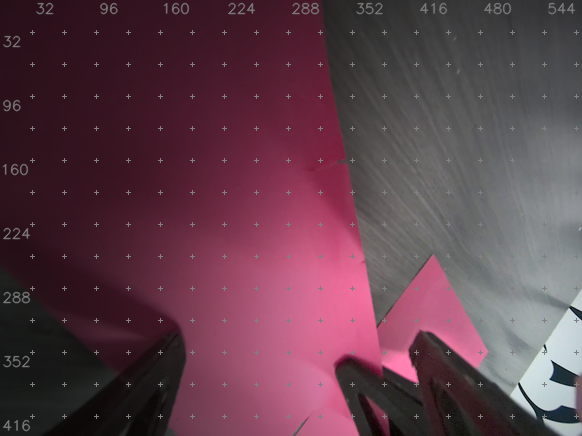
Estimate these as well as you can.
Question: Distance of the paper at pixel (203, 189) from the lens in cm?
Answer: 8.0

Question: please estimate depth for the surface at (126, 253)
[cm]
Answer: 7.6

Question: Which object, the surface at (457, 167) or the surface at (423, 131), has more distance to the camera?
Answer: surface at (457, 167)

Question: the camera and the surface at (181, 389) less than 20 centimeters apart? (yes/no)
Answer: yes

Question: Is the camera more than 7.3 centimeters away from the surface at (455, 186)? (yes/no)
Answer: yes

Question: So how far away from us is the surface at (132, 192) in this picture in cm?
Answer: 7.1

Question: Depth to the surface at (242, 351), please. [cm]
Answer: 11.2

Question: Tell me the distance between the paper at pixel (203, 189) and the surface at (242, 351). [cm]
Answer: 7.3

